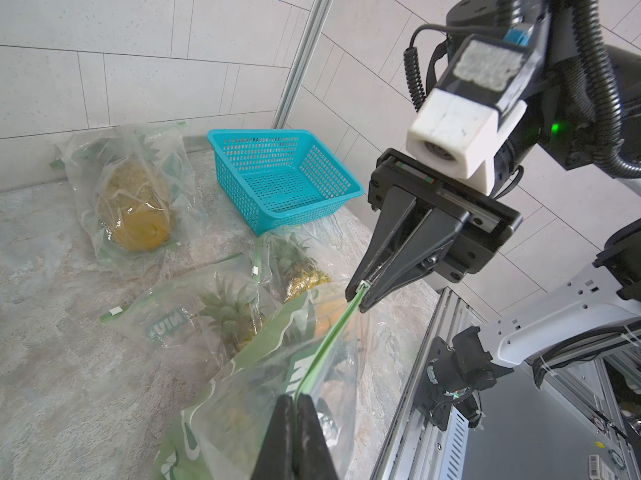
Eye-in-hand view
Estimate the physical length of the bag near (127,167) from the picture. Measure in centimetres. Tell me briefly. I'd put the bag near (127,167) at 26.3 centimeters.
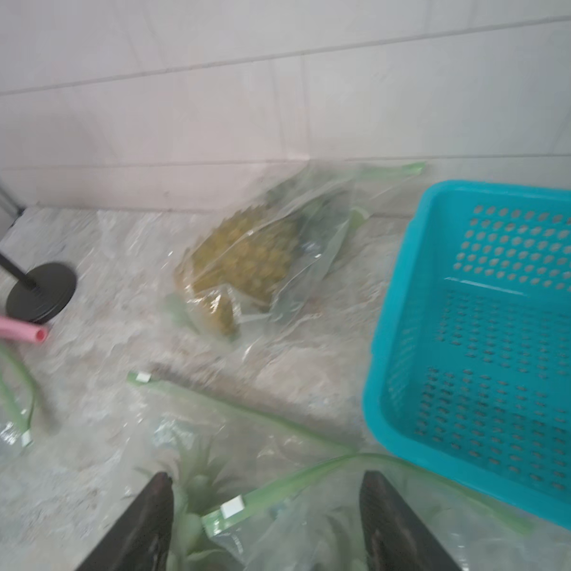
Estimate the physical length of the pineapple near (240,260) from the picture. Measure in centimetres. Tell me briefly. I'd put the pineapple near (240,260) at 14.8 centimeters.
